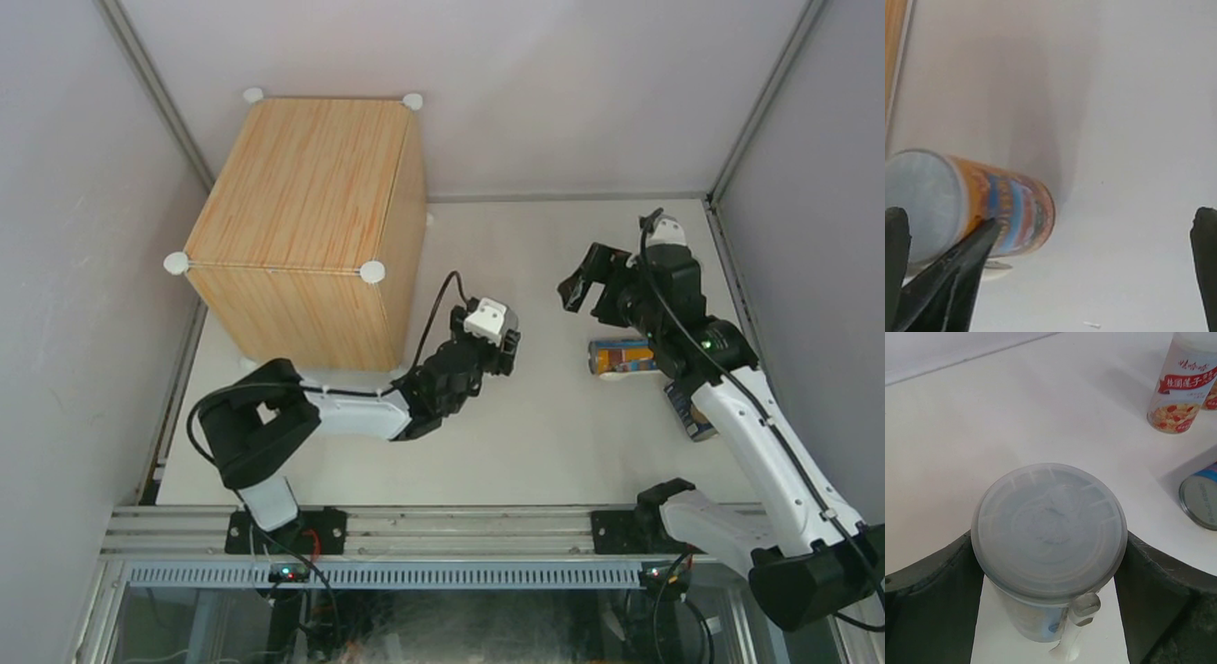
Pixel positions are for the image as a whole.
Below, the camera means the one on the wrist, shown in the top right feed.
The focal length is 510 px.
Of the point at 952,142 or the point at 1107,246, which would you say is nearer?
the point at 1107,246

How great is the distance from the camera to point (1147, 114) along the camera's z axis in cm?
40.6

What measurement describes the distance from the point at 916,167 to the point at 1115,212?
18.3 cm

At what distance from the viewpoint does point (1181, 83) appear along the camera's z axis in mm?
398

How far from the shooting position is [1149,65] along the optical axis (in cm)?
41.0

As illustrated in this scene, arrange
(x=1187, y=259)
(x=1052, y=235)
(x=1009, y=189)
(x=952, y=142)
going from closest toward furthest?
(x=1009, y=189), (x=1187, y=259), (x=1052, y=235), (x=952, y=142)

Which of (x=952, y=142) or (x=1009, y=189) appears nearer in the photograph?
(x=1009, y=189)

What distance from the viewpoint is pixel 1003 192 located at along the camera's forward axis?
1.051ft

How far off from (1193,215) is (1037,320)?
6.13 inches

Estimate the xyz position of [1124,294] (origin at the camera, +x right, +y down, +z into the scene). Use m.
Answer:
(0.058, 0.100, 0.396)

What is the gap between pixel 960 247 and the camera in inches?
10.73

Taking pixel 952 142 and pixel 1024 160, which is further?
pixel 952 142

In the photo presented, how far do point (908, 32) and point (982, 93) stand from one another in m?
0.118

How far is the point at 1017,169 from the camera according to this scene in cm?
44.9

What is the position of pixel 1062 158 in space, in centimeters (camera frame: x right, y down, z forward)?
(1.0, -0.7, 43.2)

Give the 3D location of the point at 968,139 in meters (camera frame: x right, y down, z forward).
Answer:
(-0.078, -0.024, 0.475)

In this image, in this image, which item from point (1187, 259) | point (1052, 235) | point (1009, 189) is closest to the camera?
point (1009, 189)

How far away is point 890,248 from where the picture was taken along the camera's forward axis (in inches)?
5.20

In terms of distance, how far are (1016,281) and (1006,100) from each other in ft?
0.531

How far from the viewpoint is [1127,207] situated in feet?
1.323

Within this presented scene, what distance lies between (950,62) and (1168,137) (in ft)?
0.754

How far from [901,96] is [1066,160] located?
7.81 inches

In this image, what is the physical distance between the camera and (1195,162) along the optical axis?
1.265 feet
